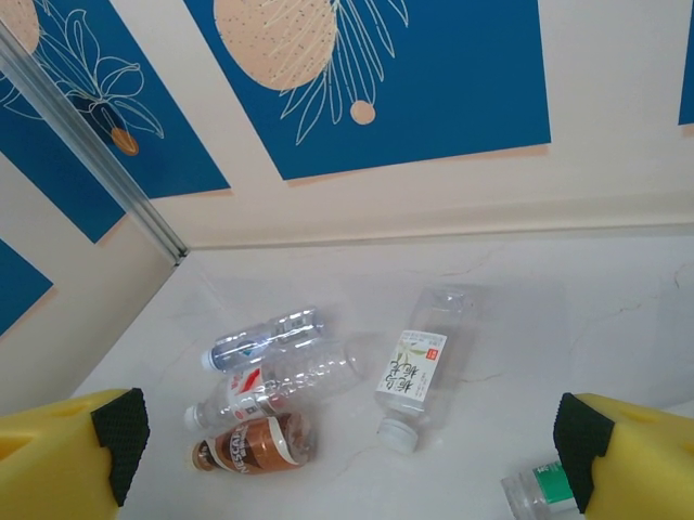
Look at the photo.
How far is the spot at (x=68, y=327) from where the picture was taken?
Roughly 80.6 centimetres.
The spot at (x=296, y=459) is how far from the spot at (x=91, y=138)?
Roughly 73.2 centimetres.
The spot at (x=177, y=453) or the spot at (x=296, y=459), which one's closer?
The spot at (x=296, y=459).
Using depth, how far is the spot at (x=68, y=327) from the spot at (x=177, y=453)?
Roughly 41.7 centimetres.
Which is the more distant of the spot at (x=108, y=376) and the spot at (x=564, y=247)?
The spot at (x=108, y=376).
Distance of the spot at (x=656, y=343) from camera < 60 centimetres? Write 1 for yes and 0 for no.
1
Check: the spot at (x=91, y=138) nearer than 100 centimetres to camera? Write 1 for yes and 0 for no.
1
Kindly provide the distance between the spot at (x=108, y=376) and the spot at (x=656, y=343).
Roughly 79.3 centimetres.
